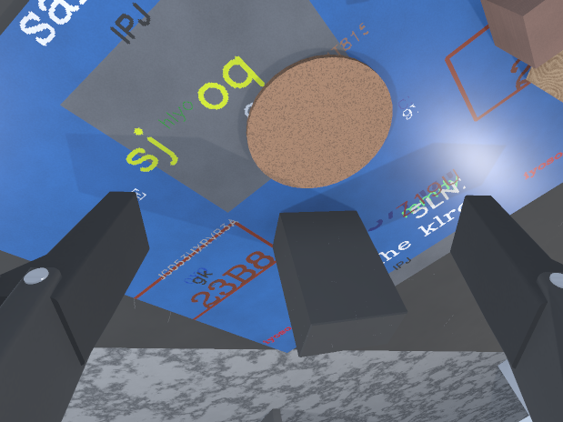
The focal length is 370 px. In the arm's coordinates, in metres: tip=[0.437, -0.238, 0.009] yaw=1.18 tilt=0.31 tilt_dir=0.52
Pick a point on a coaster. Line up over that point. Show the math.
Coaster: pixel (318, 121)
Where the gripper would land: (255, 87)
Gap right in the picture ≈ 0.036 m
Gap up in the picture ≈ -0.023 m
Picture right, in the arm's axes = (cos(yaw), sin(yaw)) = (cos(1.18), sin(1.18)) = (0.381, 0.925)
Picture up, in the arm's axes = (-sin(yaw), cos(yaw)) = (-0.925, 0.381)
Move = gap right × picture right + gap up × picture up = 0.036 × (0.381, 0.925) + (-0.023) × (-0.925, 0.381) = (0.035, 0.025) m
Target = tip + move = (0.437, -0.238) + (0.035, 0.025) = (0.472, -0.213) m
Distance to move = √(0.035² + 0.025²) = 0.043 m
Lined up before moving (within 0.02 m)? 0.043 ≥ 0.02, so no
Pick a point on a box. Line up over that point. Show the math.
Box: pixel (334, 283)
Where the gripper would land: (255, 87)
Gap right in the picture ≈ 0.031 m
Gap up in the picture ≈ -0.102 m
Picture right, in the arm's axes = (cos(yaw), sin(yaw)) = (cos(1.18), sin(1.18)) = (0.381, 0.925)
Picture up, in the arm's axes = (-sin(yaw), cos(yaw)) = (-0.925, 0.381)
Move = gap right × picture right + gap up × picture up = 0.031 × (0.381, 0.925) + (-0.102) × (-0.925, 0.381) = (0.106, -0.010) m
Target = tip + move = (0.437, -0.238) + (0.106, -0.010) = (0.543, -0.248) m
Distance to move = √(0.106² + (-0.010)²) = 0.106 m
Lined up before moving (within 0.02 m)? 0.106 ≥ 0.02, so no
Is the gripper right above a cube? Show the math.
Cube: pixel (542, 7)
Where the gripper would land: (255, 87)
Gap right in the picture ≈ 0.133 m
Gap up in the picture ≈ 0.043 m
Picture right, in the arm's axes = (cos(yaw), sin(yaw)) = (cos(1.18), sin(1.18)) = (0.381, 0.925)
Picture up, in the arm's axes = (-sin(yaw), cos(yaw)) = (-0.925, 0.381)
Move = gap right × picture right + gap up × picture up = 0.133 × (0.381, 0.925) + 0.043 × (-0.925, 0.381) = (0.011, 0.139) m
Target = tip + move = (0.437, -0.238) + (0.011, 0.139) = (0.448, -0.099) m
Distance to move = √(0.011² + 0.139²) = 0.139 m
Lined up (within 0.02 m)? 0.139 ≥ 0.02, so no
